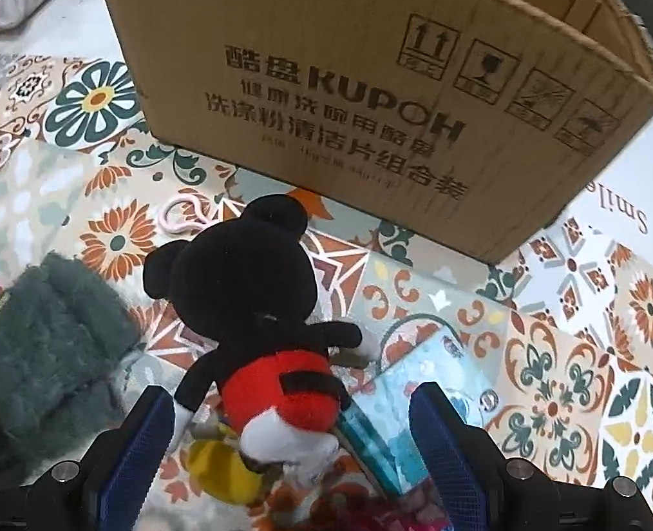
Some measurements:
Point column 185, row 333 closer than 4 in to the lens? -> no
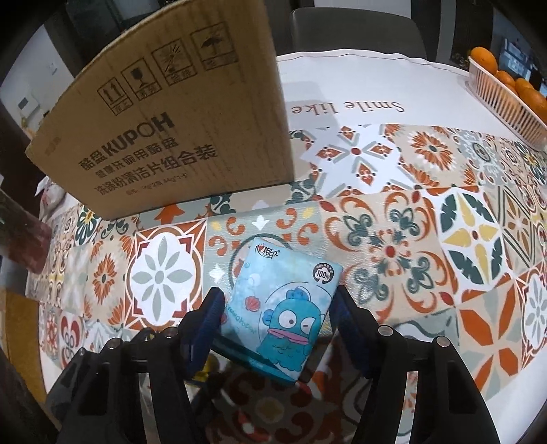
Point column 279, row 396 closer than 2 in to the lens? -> no
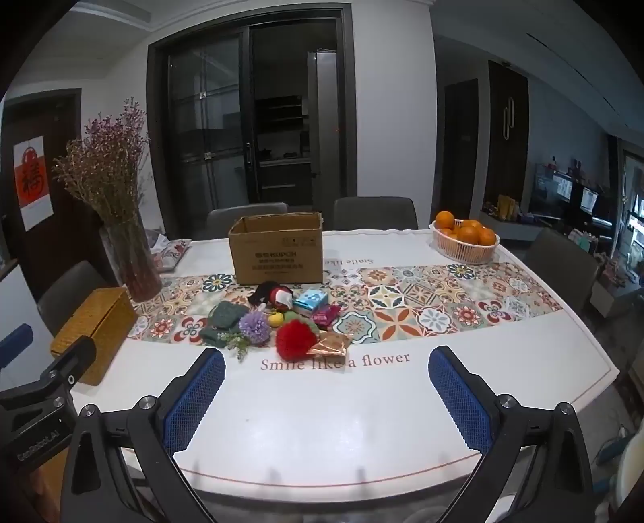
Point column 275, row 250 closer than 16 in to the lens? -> no
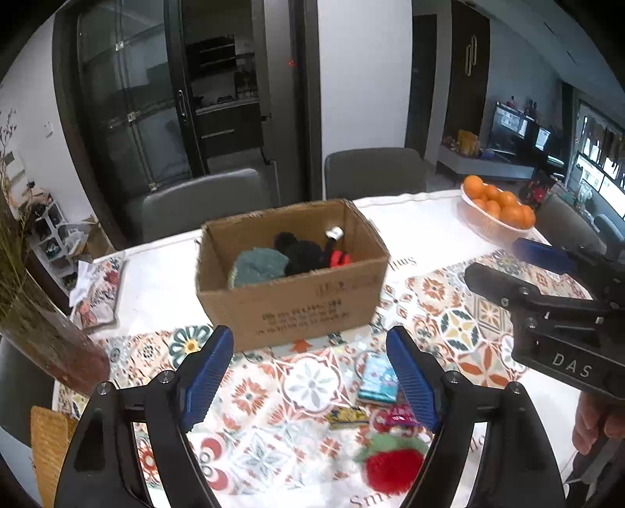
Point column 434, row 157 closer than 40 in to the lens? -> no
